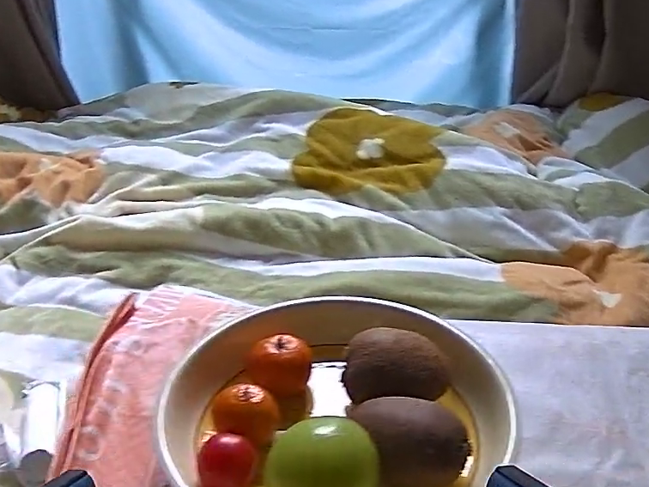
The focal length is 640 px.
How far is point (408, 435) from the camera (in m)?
0.315
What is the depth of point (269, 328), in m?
0.414
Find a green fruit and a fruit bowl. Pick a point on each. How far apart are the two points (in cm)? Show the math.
Green fruit: pixel (322, 469), depth: about 29.1 cm
Fruit bowl: pixel (326, 321), depth: about 42.1 cm
Gap in the image plane: about 7.1 cm
Depth gap = 42.1 - 29.1 = 13.0 cm
Total distance = sqrt(gap in the image plane^2 + depth gap^2) = sqrt(7.1^2 + 13.0^2) = 14.8 cm
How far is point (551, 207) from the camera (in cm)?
88.3
